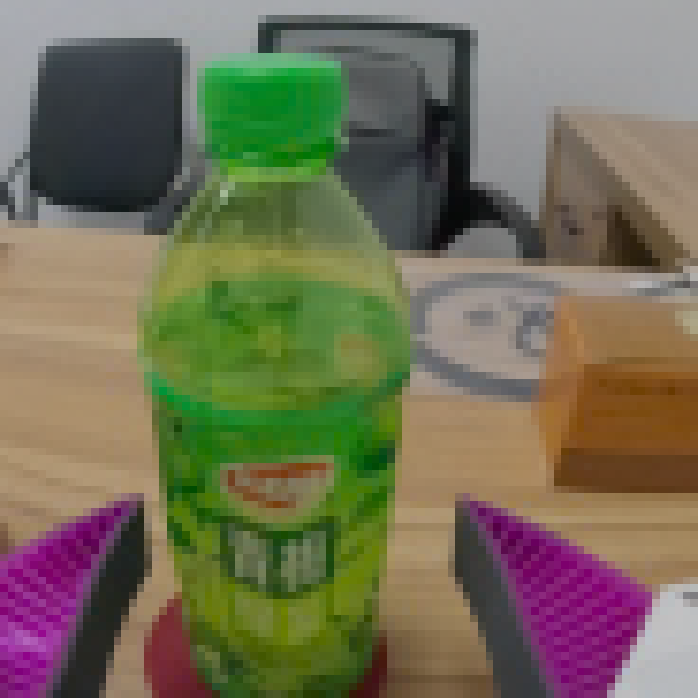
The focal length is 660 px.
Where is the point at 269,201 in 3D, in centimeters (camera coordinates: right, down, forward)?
(-1.5, -2.8, 12.5)

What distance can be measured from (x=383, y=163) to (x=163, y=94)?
0.54m

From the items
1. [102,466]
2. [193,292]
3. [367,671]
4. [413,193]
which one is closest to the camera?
[193,292]

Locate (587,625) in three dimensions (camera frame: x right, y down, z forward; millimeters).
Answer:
(40, 48, 99)

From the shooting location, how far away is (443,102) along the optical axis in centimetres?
117.2

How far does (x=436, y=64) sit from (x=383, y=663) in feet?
3.72

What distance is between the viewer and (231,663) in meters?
0.18

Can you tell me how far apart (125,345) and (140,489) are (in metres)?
0.14

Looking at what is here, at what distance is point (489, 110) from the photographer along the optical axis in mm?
1489

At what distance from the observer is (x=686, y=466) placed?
300 mm

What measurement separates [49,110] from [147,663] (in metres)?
1.36

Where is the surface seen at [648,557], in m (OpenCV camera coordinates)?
(0.138, 0.100, 0.273)

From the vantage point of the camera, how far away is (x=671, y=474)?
30.3 centimetres

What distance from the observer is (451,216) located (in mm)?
1203

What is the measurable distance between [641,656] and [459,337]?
0.36 metres

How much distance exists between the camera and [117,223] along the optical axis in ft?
5.21

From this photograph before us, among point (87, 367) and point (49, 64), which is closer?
point (87, 367)

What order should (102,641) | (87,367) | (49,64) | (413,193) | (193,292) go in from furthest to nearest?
(49,64)
(413,193)
(87,367)
(193,292)
(102,641)

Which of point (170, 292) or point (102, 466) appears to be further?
point (102, 466)

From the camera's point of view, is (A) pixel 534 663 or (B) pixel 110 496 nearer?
(A) pixel 534 663

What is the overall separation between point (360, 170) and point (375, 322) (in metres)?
0.98

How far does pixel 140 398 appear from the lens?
0.36 m

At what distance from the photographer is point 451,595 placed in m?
0.26
